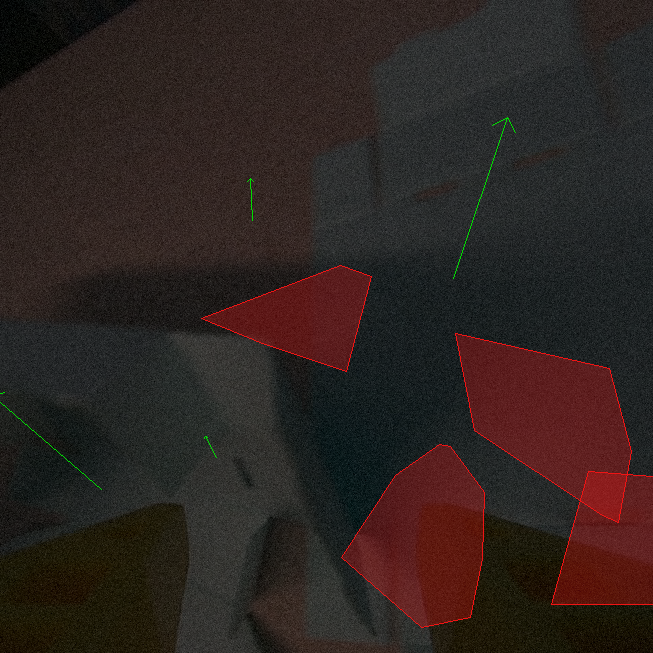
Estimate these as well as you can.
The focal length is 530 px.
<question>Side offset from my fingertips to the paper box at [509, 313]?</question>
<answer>84 mm to the right.</answer>
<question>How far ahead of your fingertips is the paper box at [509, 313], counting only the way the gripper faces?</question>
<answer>Still 124 mm.</answer>
